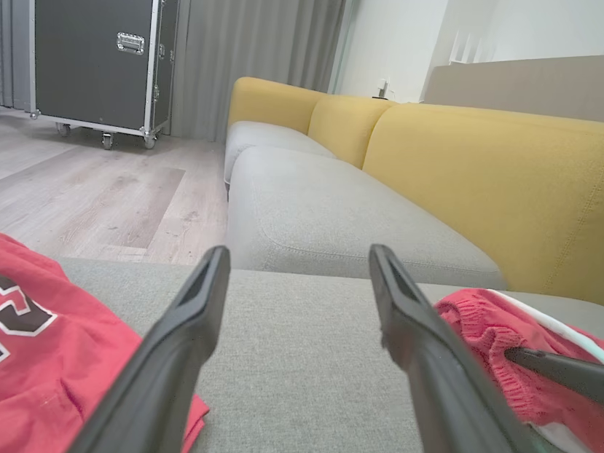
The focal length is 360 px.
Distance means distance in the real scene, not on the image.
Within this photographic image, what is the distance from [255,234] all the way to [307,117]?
2.236 meters

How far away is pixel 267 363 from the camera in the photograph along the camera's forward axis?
0.279 m

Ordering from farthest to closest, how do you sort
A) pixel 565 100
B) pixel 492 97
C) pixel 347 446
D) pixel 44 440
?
pixel 492 97
pixel 565 100
pixel 347 446
pixel 44 440

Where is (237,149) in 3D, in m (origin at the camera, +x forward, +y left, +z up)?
(1.739, 0.316, 0.376)

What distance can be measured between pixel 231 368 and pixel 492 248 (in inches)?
31.24

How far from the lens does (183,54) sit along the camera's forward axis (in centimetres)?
323.1

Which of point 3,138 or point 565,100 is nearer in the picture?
point 565,100

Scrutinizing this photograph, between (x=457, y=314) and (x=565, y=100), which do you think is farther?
(x=565, y=100)

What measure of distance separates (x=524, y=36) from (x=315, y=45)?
2.221 meters

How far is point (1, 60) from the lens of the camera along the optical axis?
9.479ft

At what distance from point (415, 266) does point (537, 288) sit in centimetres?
29.6

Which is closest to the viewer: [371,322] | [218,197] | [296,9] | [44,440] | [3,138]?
[44,440]

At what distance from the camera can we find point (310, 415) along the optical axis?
240 millimetres

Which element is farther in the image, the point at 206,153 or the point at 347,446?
the point at 206,153

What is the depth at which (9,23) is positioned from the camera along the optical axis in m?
2.824

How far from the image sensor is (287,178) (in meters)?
1.025

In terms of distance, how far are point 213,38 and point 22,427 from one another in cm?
363.0

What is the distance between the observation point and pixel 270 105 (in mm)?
2712

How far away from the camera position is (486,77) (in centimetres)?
145.4

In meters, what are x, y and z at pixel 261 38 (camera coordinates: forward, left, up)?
(3.323, 0.382, 1.770)

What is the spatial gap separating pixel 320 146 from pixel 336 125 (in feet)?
0.534

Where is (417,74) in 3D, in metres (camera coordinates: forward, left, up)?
(1.949, -0.630, 0.833)

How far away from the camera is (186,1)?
309.4cm
